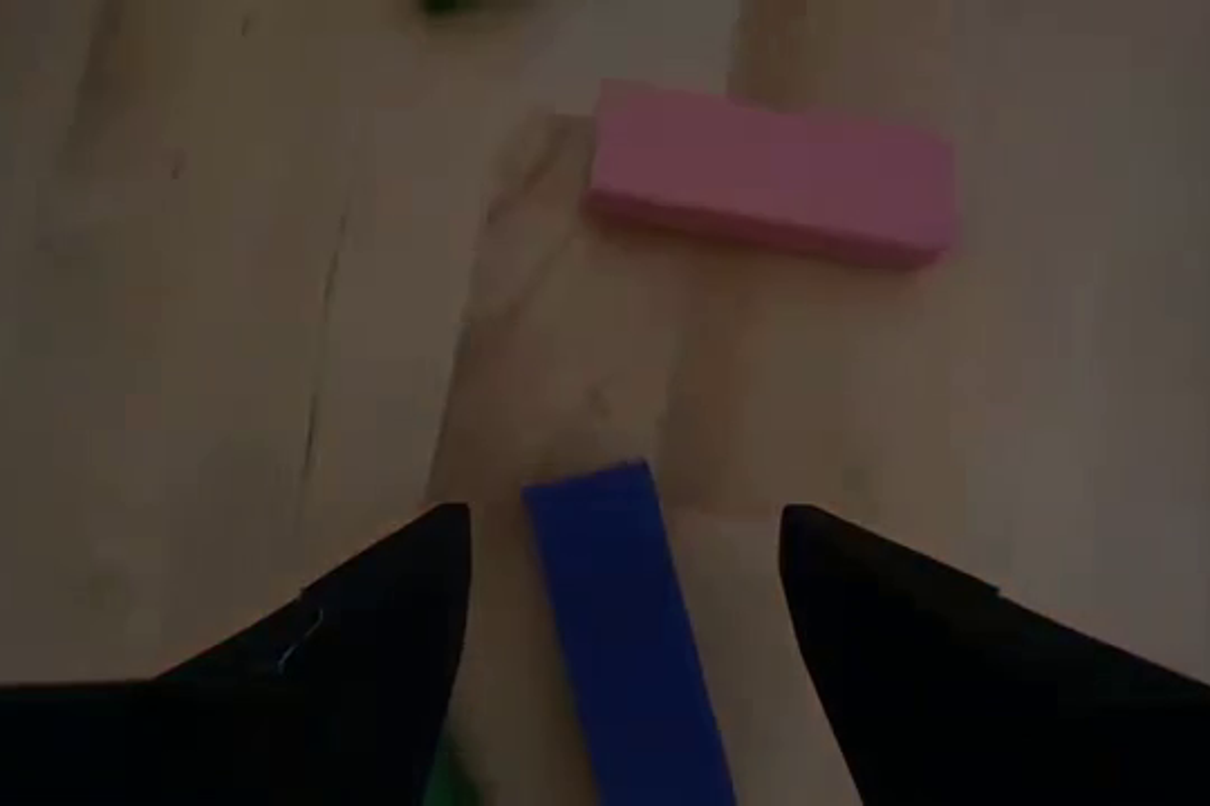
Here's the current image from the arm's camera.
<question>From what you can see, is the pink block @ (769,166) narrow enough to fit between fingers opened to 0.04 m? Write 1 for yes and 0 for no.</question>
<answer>1</answer>
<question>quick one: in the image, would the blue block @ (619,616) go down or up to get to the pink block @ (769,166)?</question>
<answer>Up</answer>
